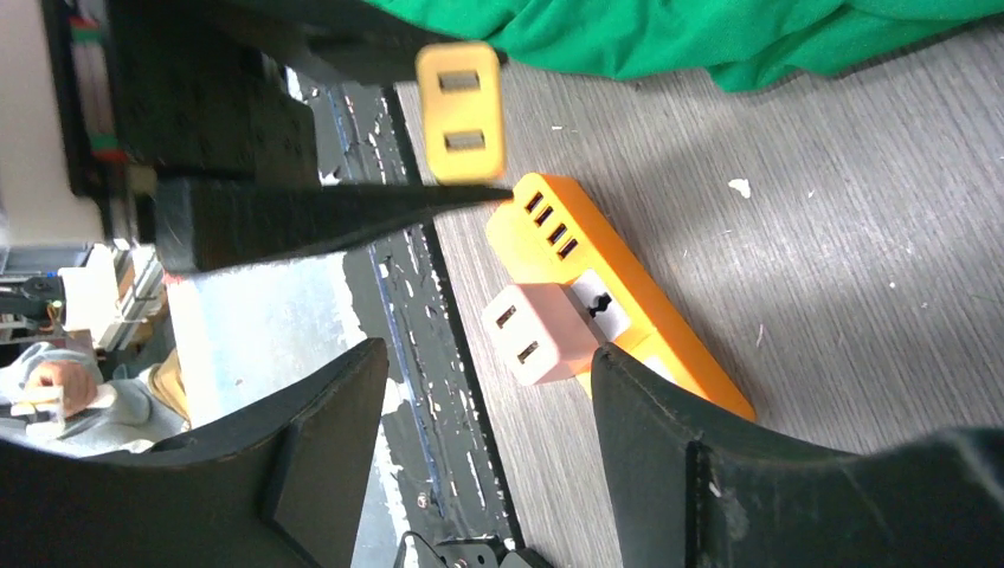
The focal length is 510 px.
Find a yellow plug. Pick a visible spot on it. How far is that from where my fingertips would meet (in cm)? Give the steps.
Where the fingertips would meet: pixel (485, 352), depth: about 14.9 cm
Yellow plug: pixel (455, 65), depth: about 15.6 cm
Ahead = object depth - fingertip depth = 15.6 - 14.9 = 0.7 cm
Right of the fingertips: about -0.9 cm
Down from the fingertips: about -8.7 cm
Distance = sqrt(ahead^2 + right^2 + down^2) = sqrt(0.7^2 + (-0.9)^2 + (-8.7)^2) = 8.8 cm
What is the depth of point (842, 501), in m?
0.046
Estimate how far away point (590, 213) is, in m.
0.258
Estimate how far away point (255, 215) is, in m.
0.133
